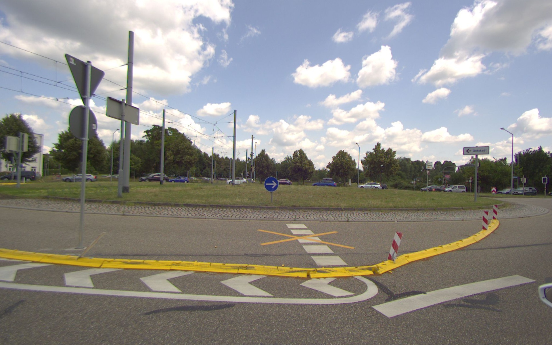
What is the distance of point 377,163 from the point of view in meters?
65.5

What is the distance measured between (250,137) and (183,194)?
38654 mm

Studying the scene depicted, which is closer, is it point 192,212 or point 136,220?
point 136,220

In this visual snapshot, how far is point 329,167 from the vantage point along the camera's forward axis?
69.9 meters

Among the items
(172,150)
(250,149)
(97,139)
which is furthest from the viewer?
(172,150)

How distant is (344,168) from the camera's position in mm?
69978

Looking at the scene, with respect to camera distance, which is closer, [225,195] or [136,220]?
[136,220]

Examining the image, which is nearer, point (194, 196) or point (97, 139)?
point (194, 196)

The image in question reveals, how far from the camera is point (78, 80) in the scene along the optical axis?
497 centimetres

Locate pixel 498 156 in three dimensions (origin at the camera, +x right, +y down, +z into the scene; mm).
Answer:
(49221, -3930, 63266)

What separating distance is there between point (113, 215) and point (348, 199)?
29.4 ft

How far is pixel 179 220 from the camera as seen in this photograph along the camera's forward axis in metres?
7.61

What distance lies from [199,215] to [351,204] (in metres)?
5.83

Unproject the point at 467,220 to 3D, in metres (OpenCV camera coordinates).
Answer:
(6.15, 1.42, 9.20)

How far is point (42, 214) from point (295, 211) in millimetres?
7298

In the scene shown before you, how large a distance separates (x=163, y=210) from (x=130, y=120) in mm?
6233

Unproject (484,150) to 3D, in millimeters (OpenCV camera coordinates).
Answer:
(11908, -1341, 16330)

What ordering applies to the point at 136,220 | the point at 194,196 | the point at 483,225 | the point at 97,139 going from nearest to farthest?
the point at 136,220, the point at 483,225, the point at 194,196, the point at 97,139

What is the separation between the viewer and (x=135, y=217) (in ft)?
25.7

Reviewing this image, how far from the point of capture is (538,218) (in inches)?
408

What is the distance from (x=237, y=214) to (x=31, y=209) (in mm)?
6434

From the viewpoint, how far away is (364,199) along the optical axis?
12.9m

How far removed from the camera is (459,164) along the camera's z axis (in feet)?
227
